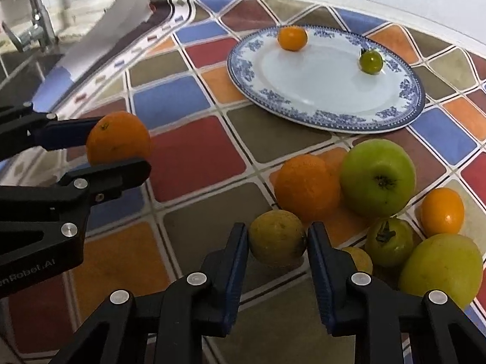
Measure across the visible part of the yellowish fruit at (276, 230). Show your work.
True size ~ 2.7 cm
Opposite edges: (274, 268), (278, 209)
Apparent size = sqrt((278 - 274)**2 + (268 - 209)**2) = 59 px
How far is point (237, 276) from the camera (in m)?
0.083
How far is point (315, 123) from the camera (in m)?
0.205
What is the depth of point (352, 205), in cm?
15.4
